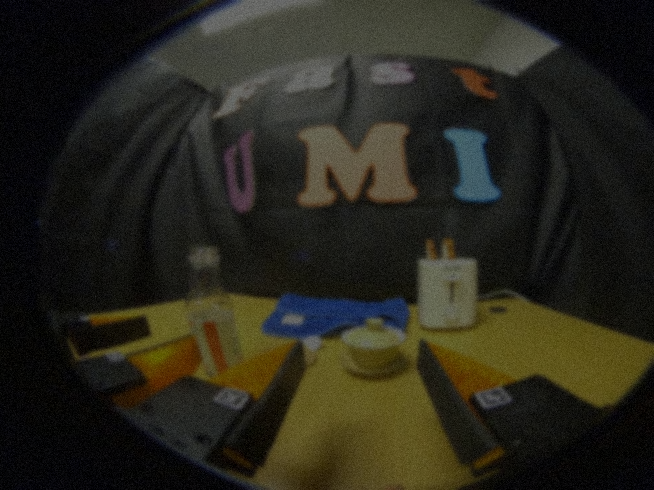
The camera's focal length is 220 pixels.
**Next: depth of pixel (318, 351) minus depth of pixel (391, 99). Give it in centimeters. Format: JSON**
{"estimate_cm": -26.5}

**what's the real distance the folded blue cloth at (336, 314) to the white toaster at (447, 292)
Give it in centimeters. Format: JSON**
{"estimate_cm": 25.0}

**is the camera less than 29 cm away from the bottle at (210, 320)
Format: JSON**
{"estimate": true}

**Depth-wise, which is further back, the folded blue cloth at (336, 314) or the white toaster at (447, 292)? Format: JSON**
{"estimate": "folded blue cloth"}

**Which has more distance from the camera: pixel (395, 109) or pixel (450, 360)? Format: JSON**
{"estimate": "pixel (395, 109)"}

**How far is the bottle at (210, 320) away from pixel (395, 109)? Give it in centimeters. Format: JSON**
{"estimate_cm": 83.0}

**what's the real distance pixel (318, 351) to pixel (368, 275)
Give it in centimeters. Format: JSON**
{"estimate_cm": 36.9}

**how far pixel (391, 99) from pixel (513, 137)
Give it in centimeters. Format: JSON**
{"estimate_cm": 49.0}

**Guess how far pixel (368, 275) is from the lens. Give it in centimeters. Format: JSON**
{"estimate_cm": 65.9}

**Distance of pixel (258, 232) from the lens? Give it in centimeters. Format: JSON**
{"estimate_cm": 74.7}

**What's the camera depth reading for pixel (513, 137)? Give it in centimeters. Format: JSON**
{"estimate_cm": 47.5}

